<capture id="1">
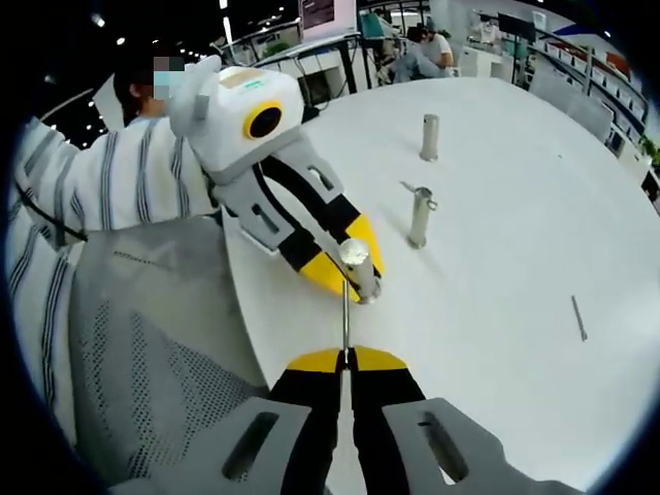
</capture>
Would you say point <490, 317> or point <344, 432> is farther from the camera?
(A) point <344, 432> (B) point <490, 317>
B
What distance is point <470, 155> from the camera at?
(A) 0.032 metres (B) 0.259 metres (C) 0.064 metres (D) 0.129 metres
B
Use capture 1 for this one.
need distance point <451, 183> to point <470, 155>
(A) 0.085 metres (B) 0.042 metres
A
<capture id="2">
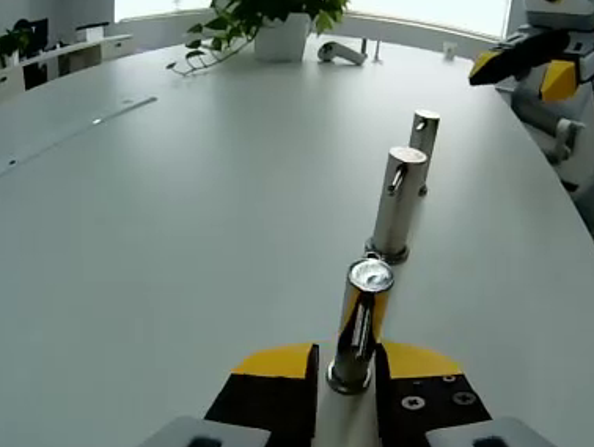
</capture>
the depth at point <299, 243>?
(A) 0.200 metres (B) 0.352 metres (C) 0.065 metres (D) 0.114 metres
A
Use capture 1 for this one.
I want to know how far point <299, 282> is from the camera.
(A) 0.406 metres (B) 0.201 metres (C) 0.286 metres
B
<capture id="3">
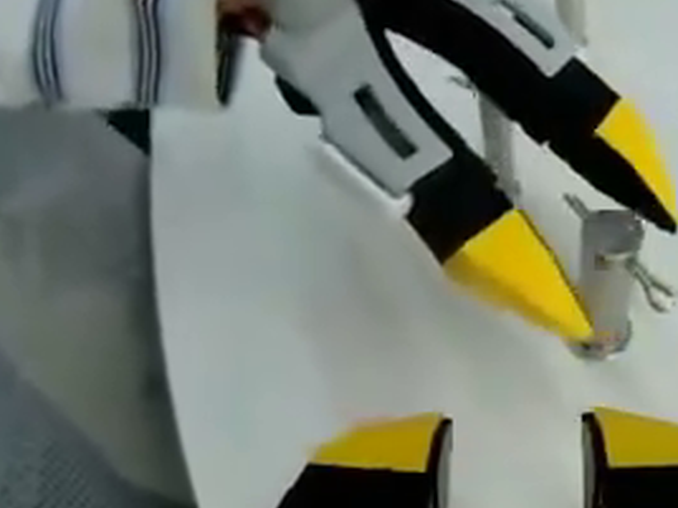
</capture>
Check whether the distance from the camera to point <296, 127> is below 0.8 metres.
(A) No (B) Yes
B
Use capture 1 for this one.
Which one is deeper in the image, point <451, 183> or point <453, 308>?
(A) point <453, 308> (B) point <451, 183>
B
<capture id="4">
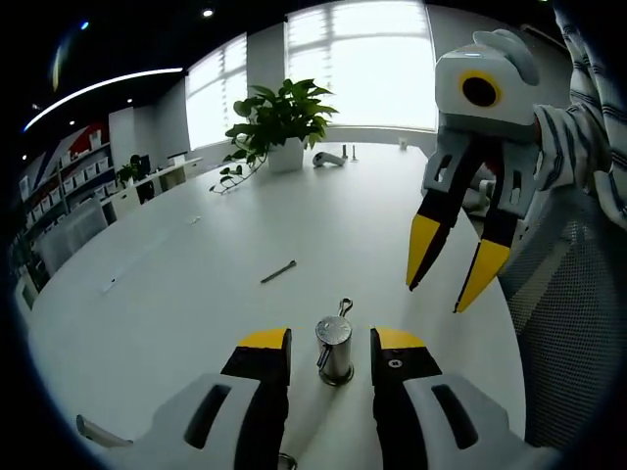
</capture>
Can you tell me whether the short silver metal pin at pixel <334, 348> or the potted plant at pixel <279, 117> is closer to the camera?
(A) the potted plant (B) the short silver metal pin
B
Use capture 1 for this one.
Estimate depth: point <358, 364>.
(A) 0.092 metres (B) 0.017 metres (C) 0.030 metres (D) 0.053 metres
A
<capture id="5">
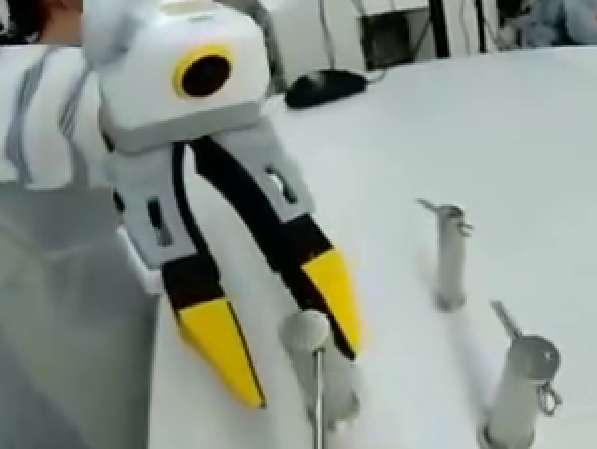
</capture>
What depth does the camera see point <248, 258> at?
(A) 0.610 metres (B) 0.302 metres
B
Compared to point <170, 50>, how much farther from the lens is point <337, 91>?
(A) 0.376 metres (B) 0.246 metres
A
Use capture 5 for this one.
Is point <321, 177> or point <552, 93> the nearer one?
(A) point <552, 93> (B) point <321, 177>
B
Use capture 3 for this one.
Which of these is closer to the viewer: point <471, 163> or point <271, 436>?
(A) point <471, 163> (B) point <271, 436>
A
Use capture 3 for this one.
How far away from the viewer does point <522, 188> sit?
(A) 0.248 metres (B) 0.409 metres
A
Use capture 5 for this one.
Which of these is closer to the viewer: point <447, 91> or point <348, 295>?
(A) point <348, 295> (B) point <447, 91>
A
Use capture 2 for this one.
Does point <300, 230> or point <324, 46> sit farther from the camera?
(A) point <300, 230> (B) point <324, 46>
B
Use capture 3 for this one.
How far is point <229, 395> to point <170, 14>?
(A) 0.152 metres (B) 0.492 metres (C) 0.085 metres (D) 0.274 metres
A
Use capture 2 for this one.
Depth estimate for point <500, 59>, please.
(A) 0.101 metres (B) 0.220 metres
B
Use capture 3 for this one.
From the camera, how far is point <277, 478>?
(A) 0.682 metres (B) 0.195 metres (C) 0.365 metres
B
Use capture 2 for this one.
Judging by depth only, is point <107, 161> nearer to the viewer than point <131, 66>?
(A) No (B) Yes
B
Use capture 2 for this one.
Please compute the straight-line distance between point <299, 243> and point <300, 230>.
0.012 metres
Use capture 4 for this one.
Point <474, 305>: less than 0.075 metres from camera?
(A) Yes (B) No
B
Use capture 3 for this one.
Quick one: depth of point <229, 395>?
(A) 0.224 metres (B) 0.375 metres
A
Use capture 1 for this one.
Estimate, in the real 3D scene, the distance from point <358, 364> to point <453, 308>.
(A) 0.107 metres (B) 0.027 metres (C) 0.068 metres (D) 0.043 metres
A
